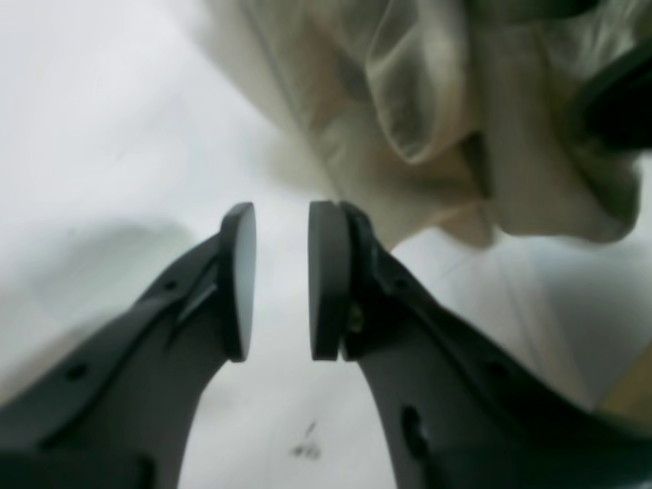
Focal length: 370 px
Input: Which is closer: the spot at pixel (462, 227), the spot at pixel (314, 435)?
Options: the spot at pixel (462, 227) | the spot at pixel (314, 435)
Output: the spot at pixel (314, 435)
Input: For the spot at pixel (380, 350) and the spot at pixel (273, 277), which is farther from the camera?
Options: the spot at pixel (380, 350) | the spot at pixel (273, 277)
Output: the spot at pixel (273, 277)
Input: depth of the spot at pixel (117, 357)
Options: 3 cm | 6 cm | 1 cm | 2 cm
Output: 6 cm
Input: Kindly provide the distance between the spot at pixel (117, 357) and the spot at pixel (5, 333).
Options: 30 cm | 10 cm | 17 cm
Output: 17 cm
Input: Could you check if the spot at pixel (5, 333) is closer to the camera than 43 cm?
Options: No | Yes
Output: Yes
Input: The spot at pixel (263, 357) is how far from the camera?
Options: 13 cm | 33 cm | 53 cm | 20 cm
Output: 20 cm
